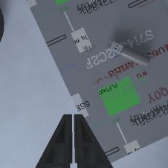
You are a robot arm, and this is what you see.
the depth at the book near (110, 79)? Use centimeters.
29.0 centimeters
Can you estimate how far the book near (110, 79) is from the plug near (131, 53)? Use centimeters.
3.4 centimeters
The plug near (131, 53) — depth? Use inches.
11.0 inches
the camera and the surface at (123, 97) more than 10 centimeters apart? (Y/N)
Y
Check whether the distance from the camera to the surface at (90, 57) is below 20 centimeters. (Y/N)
N
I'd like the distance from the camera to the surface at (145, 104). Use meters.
0.293 meters
